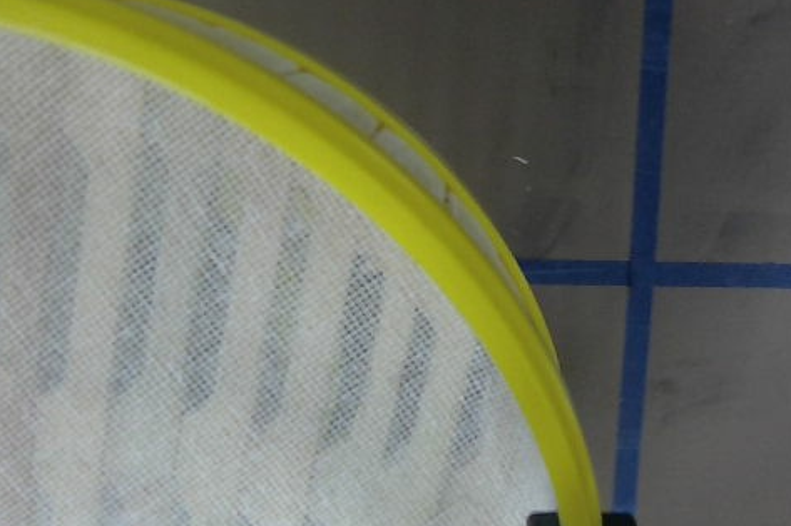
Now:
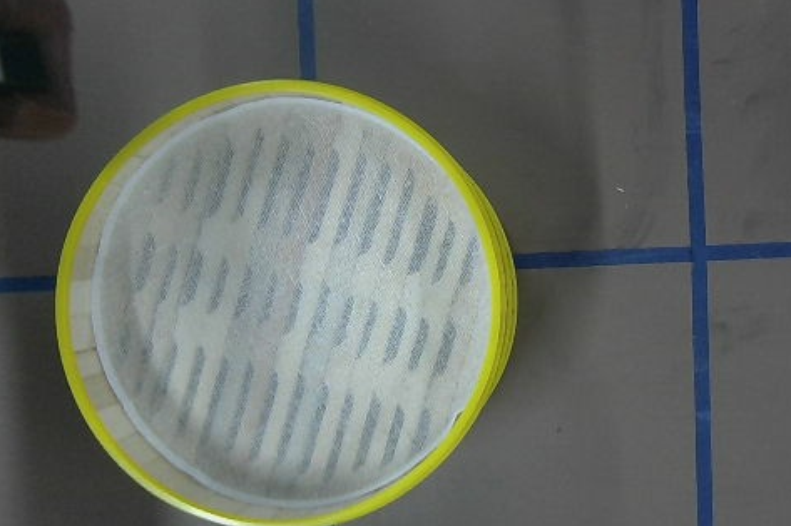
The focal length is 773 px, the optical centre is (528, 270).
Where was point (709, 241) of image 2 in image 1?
[661, 255]
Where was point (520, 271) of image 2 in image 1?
hidden
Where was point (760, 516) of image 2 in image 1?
out of view
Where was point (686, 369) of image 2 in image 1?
[604, 447]
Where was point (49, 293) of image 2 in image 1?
out of view
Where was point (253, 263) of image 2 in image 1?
out of view
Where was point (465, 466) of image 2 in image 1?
out of view
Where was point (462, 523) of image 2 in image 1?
out of view
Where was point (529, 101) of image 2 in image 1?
out of view
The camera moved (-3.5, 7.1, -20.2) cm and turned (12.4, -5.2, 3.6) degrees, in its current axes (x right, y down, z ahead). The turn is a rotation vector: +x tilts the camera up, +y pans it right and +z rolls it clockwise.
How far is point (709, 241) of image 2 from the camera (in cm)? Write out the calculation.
In image 1: (661, 255)
Lens distortion: small
With the camera's turn undone = (661, 255) rotated by (-12.4, 5.2, -3.6) degrees = (742, 415)
Shift in y = 415 - 241 = 174 px
Pixels from centre = 415 - 270 = 145 px
Depth = (focal length * move down - pixels from centre * move ahead) / shift = (773 * 7.1 - 145 * (-20.2)) / 174 = (5488.3 - (-2929)) / 174 = 8417.3 / 174 = 48.4 cm
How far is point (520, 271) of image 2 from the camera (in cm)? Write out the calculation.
In image 1: hidden, so can't triangulate
Depth by eye: about 49.0 cm
